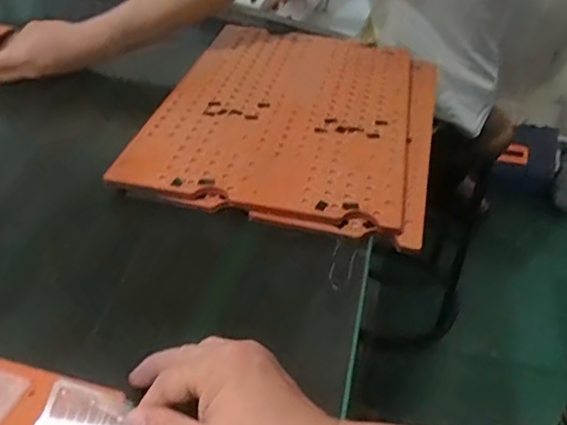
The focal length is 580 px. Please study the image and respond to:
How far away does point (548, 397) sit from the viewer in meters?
1.313

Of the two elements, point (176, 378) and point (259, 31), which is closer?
point (176, 378)

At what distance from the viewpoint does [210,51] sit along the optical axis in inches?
29.59

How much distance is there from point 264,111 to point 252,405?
0.410 m

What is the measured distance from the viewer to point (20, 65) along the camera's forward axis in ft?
2.250

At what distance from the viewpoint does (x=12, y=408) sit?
1.166ft

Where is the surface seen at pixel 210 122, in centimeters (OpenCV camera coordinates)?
(-7.8, -9.7, 62.5)

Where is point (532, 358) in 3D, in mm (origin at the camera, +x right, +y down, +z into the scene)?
(604, 353, 1409)

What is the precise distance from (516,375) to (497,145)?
588 mm

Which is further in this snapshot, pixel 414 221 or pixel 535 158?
pixel 535 158

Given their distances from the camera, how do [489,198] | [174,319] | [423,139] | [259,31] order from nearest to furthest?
[174,319], [423,139], [259,31], [489,198]

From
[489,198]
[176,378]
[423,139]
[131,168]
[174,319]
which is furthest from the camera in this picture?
[489,198]

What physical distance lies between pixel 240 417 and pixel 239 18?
0.665 meters

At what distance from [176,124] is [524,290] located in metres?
1.164

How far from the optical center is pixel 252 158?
57.6 centimetres

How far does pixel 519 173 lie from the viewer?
1.569 m

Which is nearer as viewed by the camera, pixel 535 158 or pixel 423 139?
pixel 423 139

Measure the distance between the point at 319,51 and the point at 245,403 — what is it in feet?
1.942

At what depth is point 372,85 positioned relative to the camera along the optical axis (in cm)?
71.2

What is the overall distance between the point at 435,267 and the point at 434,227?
11.1 centimetres

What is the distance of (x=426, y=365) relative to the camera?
1.363m

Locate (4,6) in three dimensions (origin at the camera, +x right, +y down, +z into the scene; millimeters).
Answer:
(-544, -401, 1132)

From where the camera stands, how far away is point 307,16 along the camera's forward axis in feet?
4.070
